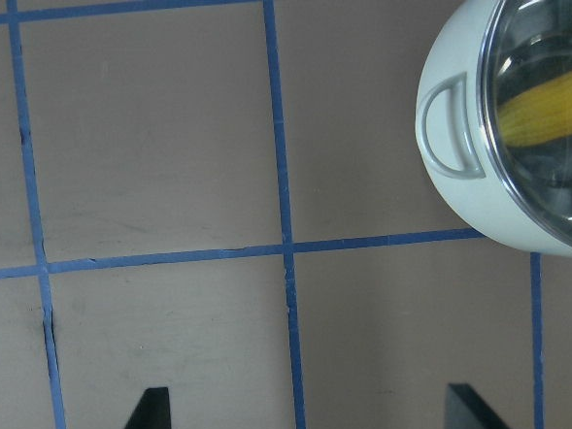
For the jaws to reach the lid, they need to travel 18 centimetres right, 13 centimetres up and 20 centimetres forward.
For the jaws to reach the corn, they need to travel 19 centimetres right, 13 centimetres up and 19 centimetres forward.
